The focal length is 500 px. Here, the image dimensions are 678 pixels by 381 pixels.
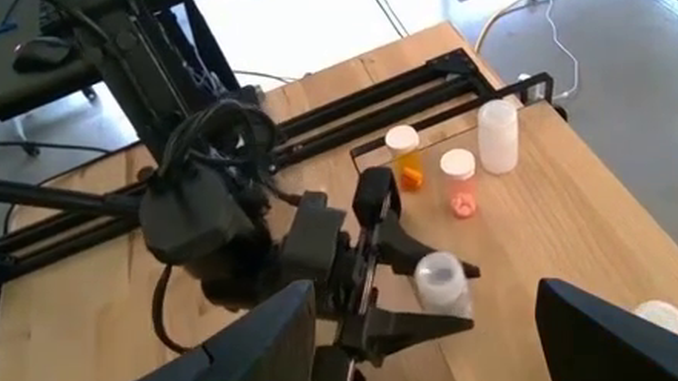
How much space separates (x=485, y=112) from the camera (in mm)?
405

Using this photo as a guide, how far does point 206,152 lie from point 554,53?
1979 millimetres

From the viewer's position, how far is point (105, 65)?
366mm

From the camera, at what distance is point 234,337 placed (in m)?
0.08

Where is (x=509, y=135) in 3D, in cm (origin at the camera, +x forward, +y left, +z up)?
(39.9, -14.0, 4.5)

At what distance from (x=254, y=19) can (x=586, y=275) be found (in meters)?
2.62

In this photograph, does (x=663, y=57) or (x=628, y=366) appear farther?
(x=663, y=57)

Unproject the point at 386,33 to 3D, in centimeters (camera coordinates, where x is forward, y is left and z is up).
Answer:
(236.3, -23.0, 73.9)

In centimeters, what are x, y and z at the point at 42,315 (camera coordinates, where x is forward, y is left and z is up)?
(66.9, 38.0, -16.3)

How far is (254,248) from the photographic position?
375 mm

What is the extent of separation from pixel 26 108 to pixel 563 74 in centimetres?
175.4

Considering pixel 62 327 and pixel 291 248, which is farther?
pixel 62 327

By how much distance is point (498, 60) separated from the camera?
204.6cm

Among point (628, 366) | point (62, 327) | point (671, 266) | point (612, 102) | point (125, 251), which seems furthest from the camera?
point (612, 102)

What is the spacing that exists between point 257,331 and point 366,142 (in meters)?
0.64

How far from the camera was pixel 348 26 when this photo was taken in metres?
2.46

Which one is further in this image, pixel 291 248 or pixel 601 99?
pixel 601 99

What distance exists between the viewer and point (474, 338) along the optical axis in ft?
1.15

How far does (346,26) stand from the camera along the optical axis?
2464 mm

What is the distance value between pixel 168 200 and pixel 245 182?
0.05m

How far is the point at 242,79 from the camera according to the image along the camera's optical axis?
2.41 meters

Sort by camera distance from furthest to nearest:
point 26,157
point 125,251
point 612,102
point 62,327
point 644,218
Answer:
1. point 26,157
2. point 612,102
3. point 125,251
4. point 62,327
5. point 644,218

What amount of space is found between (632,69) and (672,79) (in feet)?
0.47
